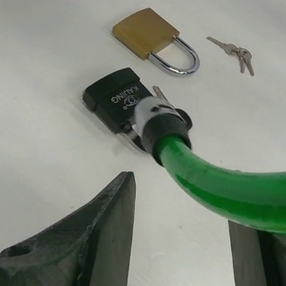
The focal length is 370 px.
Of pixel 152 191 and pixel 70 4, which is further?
pixel 70 4

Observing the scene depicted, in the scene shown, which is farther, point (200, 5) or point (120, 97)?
point (200, 5)

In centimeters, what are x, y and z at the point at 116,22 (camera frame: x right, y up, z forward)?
(-3.0, 14.3, 43.4)

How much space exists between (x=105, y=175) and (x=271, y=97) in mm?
237

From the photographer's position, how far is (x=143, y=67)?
1.330 feet

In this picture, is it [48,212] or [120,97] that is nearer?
[48,212]

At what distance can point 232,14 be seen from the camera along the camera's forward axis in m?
0.511

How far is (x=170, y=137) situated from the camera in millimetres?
133

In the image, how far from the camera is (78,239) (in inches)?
3.34

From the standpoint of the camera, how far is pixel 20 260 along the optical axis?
0.069 m

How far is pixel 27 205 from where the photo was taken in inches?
11.57

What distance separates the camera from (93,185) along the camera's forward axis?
315 millimetres

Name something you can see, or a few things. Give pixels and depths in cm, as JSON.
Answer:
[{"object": "steel shackle", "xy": [196, 60], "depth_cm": 42.2}, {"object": "black padlock", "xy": [118, 98], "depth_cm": 34.0}]

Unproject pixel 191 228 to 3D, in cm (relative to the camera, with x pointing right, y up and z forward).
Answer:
(4.2, -7.4, 31.4)

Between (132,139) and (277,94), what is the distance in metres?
0.209

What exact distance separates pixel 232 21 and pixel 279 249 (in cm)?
47.9

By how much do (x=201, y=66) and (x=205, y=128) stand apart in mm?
92

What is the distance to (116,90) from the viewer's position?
343 millimetres
